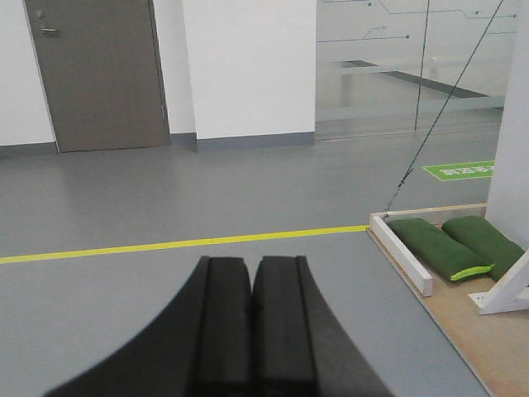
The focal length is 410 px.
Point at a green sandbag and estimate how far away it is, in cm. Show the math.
Location: (456, 264)
Endpoints: (393, 221), (476, 276)
Size in the image = √((476 − 393)² + (276 − 221)²) = 100 px
Physical size ≈ 39.8 cm
Distance = focal length × physical size ÷ size in the image = 410 × 39.8 ÷ 100 = 163.2 cm
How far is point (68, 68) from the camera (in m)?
3.108
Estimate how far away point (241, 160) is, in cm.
296.2
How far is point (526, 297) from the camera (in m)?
1.374
